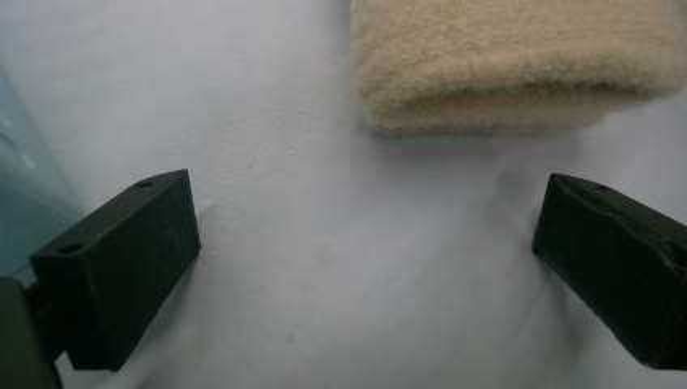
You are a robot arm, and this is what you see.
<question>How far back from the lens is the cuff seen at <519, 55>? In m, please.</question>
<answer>Maybe 0.073m.</answer>
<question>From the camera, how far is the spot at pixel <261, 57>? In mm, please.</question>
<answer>Its depth is about 124mm.</answer>
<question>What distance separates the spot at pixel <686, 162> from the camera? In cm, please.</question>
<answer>Roughly 11.1cm from the viewpoint.</answer>
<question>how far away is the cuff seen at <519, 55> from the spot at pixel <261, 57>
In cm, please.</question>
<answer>That's roughly 8.5cm.</answer>
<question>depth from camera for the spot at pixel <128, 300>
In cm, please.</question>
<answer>6.3cm from the camera.</answer>
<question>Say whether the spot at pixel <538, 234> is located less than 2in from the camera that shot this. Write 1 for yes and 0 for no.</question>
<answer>0</answer>
